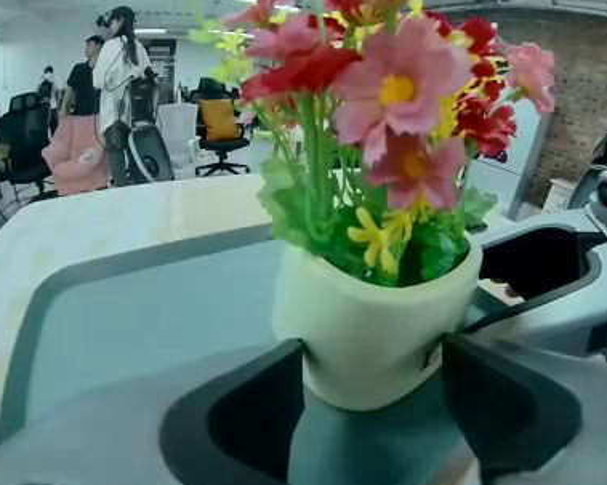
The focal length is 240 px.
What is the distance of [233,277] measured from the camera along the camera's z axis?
0.20 metres

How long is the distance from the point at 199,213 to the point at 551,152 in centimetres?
292.8

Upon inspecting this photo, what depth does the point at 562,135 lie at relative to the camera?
1332mm

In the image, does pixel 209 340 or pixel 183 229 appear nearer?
pixel 209 340

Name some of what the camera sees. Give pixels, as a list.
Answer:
- cream pot (372, 330)

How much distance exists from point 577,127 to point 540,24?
1227 millimetres

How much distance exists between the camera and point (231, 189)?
0.39m

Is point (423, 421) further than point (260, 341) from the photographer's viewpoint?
No

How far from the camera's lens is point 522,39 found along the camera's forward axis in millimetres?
1339

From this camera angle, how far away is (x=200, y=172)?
116.92 inches

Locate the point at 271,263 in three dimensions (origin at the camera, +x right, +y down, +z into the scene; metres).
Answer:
(-0.029, 0.019, 0.222)

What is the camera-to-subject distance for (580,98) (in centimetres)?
106.4

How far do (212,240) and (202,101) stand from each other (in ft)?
9.77

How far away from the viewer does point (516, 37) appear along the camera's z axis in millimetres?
1388

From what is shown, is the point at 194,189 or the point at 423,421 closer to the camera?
the point at 423,421

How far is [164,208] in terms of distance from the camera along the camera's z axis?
1.039 feet

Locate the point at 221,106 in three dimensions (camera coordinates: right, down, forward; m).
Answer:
(-1.030, -1.565, 2.648)

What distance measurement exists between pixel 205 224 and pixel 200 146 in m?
2.71
